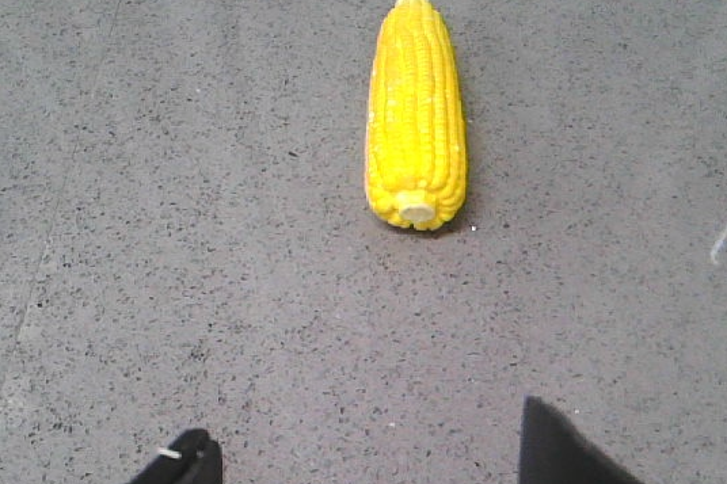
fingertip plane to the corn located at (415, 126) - 237 millimetres
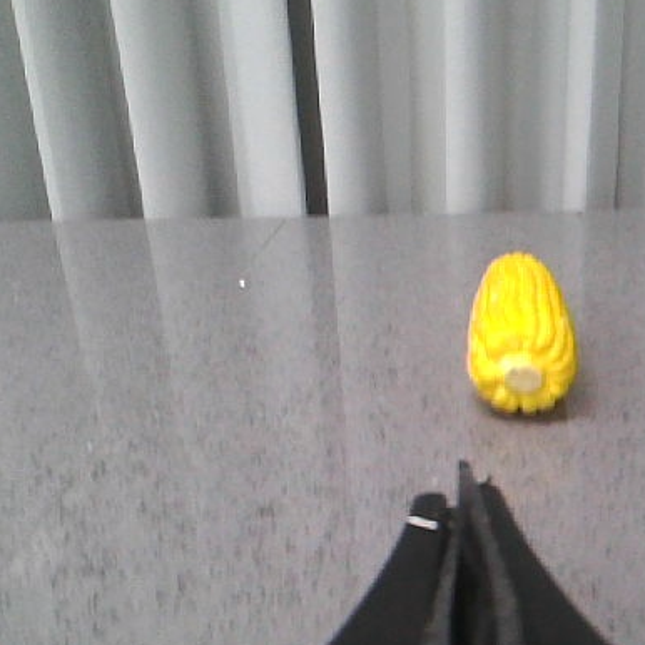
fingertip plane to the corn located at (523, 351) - 243 millimetres
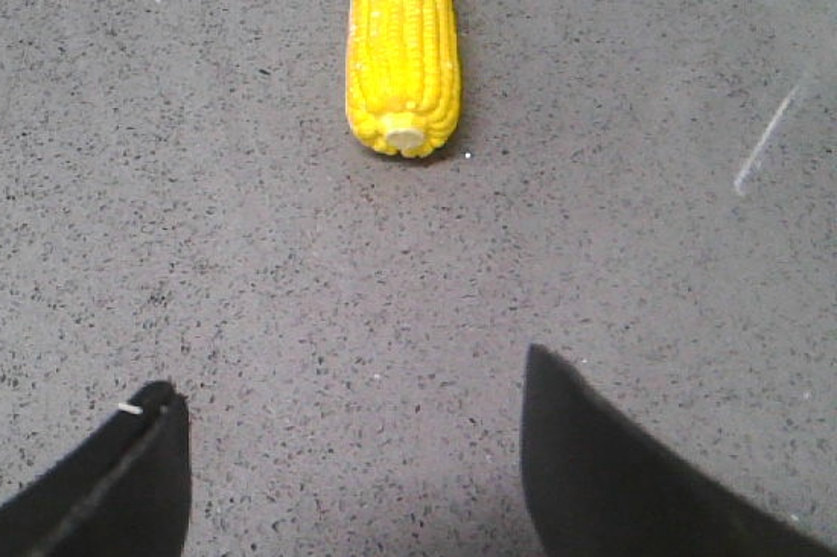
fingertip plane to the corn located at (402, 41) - 237 millimetres
